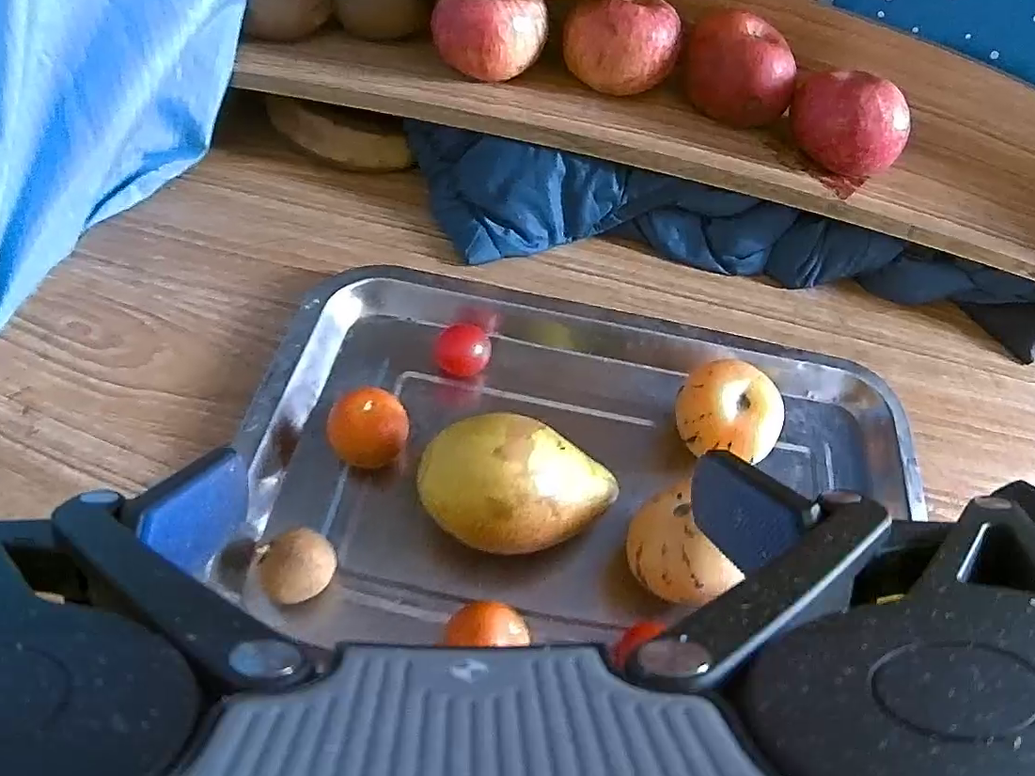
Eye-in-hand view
Input: Which has the narrower real-world width, the small brown fruit at x=297, y=564 or the yellow pear?
Output: The small brown fruit.
Input: Is the small orange fruit at x=368, y=425 less wide than 7.5 cm?
Output: Yes.
Input: Picture-wise, does getting the yellow pear to the cherry tomato at x=462, y=350 require moving it down or up?
Output: Up.
Input: the move from the metal tray at x=314, y=350 to the striped melon-like fruit at x=671, y=547 in camera left/right, up/down, forward/back?
Output: Right by 14 cm, then down by 6 cm, then back by 8 cm.
Input: To get to the striped melon-like fruit at x=671, y=547, does the small orange fruit at x=368, y=425 need to travel up or down in the frame?
Output: Down.
Input: Direction in the image for moving the small orange fruit at x=368, y=425 to the small brown fruit at x=297, y=564? Answer up or down.
Output: Down.
Input: The small brown fruit at x=297, y=564 stays put; if you carried the yellow pear there, would you move it right or left across the image?
Output: Left.
